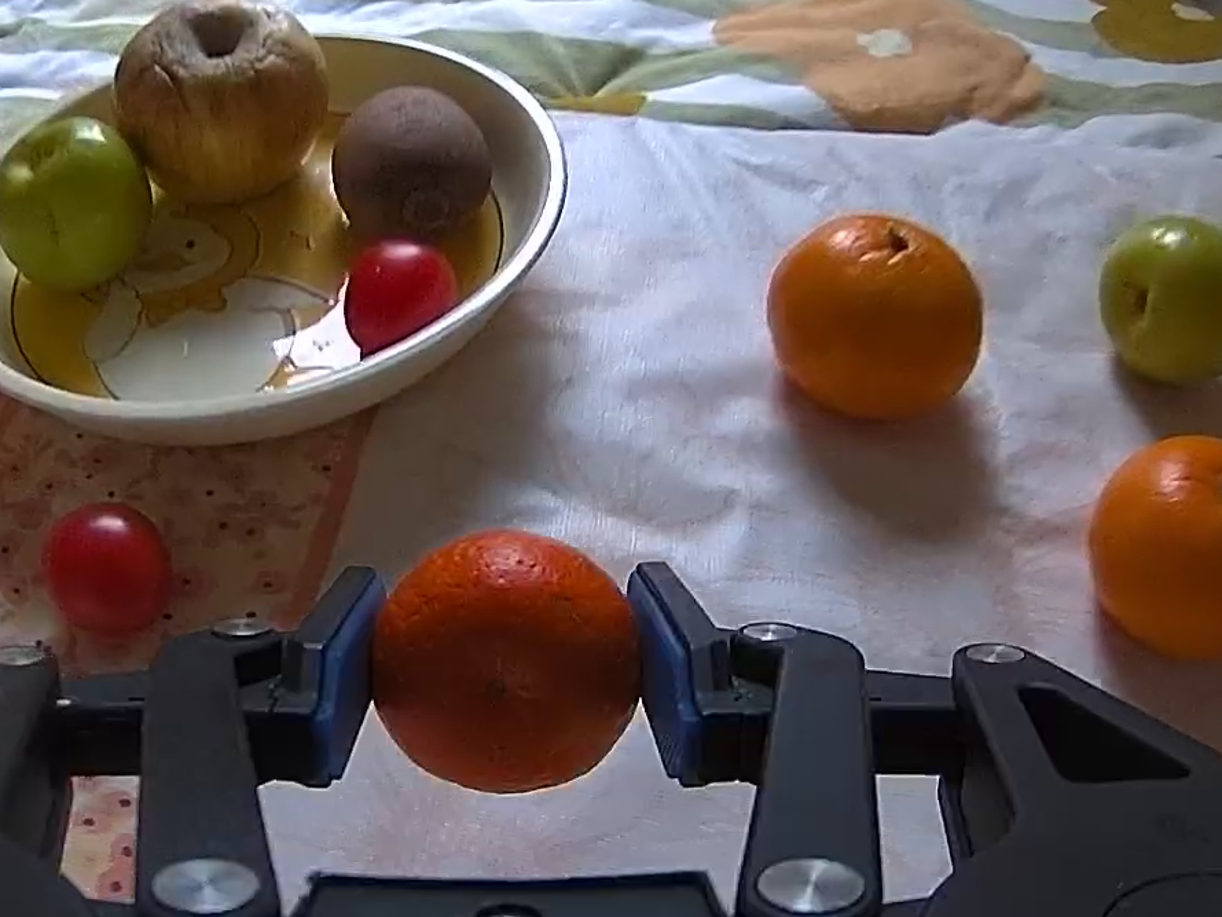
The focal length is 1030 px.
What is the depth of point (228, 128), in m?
0.304
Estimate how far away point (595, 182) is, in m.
0.354
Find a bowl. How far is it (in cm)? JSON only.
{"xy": [220, 411], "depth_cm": 23.4}
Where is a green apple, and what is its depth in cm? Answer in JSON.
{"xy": [1182, 300], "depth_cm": 25.6}
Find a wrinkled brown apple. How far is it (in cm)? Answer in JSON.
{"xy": [220, 83], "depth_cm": 30.0}
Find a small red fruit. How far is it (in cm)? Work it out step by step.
Location: (403, 288)
Edges: (343, 314), (448, 262)
Size in the image = sqrt((448 - 343)**2 + (314 - 262)**2) = 117 px
Real size ~ 3.2 cm
Distance from the camera = focal length * real size / size in the image = 1030 * 3.2 / 117 = 28.2 cm
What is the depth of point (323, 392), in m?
0.238
